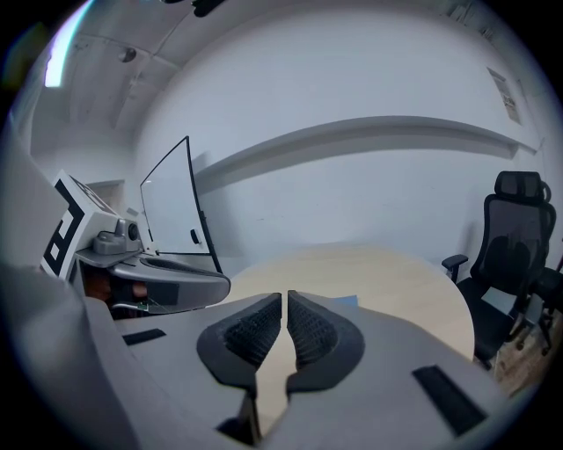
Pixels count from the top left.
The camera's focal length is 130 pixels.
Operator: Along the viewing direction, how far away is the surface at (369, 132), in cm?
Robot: I'd say 66.6 centimeters.
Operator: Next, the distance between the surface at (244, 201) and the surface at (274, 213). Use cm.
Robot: roughly 27.9 centimeters
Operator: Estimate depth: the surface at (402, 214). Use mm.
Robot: Roughly 719 millimeters from the viewpoint.
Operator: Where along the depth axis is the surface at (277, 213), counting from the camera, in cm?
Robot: Roughly 101.6 centimeters from the viewpoint.
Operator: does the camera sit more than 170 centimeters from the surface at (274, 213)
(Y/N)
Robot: N
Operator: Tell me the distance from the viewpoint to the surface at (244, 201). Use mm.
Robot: 1085 millimeters.
